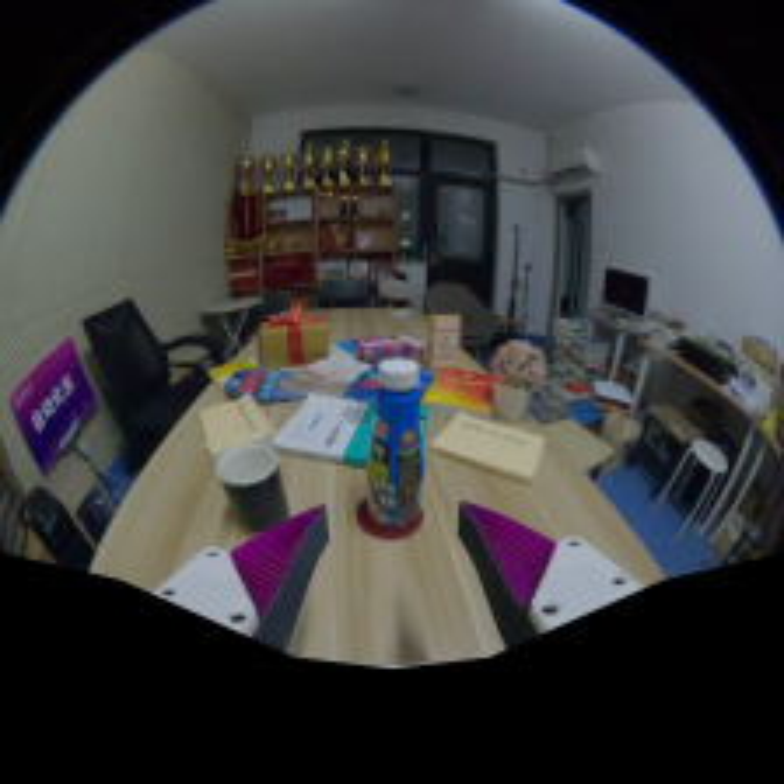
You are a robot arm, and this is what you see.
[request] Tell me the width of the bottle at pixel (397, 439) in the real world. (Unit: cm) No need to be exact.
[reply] Just about 5cm.
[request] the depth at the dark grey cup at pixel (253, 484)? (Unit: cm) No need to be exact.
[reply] Close to 31cm.
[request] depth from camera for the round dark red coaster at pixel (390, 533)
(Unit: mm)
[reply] The depth is 357mm.
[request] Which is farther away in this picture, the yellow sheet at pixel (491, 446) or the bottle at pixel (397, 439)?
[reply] My answer is the yellow sheet.
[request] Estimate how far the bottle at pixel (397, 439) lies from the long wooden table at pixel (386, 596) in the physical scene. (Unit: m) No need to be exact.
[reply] The distance is about 0.18m.
